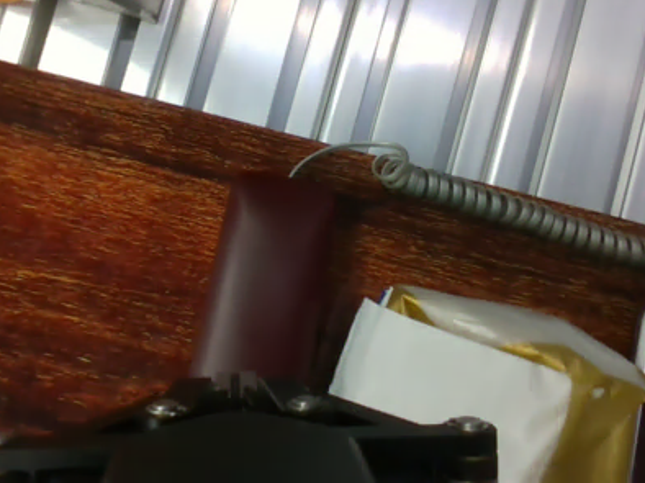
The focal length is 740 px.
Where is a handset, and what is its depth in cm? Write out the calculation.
Pixel: (269, 287)
Edges: (213, 270), (328, 294)
Apparent size = sqrt((328 - 213)**2 + (294 - 270)**2) = 117 px
Real size ~ 5.0 cm
Distance = focal length * real size / apparent size = 740 * 5.0 / 117 = 31.6 cm
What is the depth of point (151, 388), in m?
0.330
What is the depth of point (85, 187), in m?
0.337
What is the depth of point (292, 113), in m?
0.342
